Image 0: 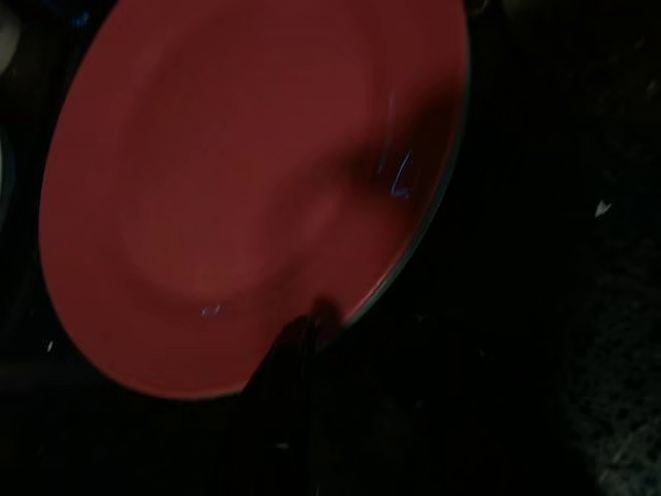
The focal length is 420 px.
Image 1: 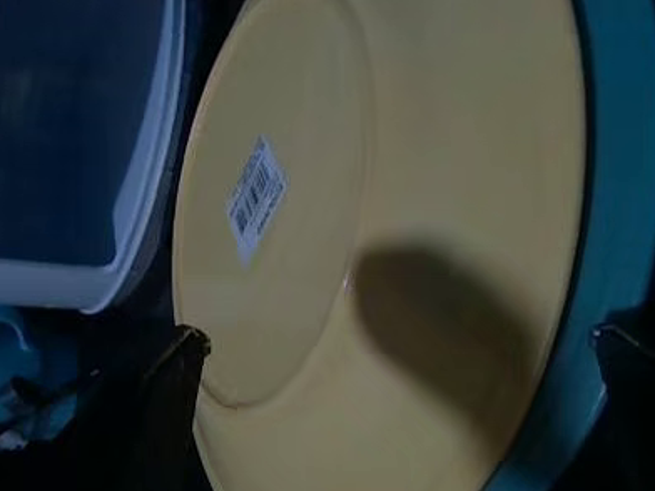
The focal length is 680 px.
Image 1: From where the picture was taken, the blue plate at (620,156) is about 107 millimetres away.
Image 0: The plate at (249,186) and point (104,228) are 94 millimetres apart.
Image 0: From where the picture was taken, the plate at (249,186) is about 164 millimetres away.
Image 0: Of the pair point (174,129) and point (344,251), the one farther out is point (174,129).
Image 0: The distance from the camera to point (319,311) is 123 millimetres.
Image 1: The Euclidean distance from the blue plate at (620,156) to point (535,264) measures 22 millimetres.
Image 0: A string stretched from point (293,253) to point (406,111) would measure 60 millimetres.
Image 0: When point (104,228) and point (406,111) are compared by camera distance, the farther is point (104,228).
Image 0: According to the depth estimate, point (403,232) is 112 millimetres from the camera.
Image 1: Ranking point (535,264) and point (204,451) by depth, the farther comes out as point (204,451).
